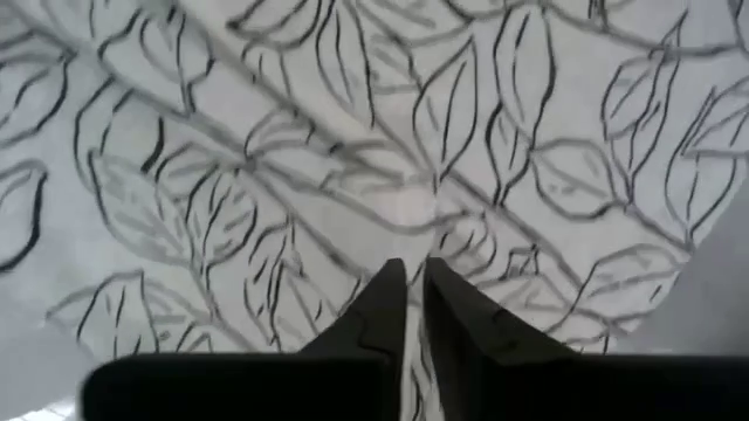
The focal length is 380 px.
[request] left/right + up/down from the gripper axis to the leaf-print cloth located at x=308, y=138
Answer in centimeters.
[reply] 3.7 left and 3.1 up
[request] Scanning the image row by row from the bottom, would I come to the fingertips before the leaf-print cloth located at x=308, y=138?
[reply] yes
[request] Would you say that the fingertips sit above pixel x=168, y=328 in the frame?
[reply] yes
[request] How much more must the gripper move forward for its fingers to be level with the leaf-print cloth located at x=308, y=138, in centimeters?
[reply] 5.1
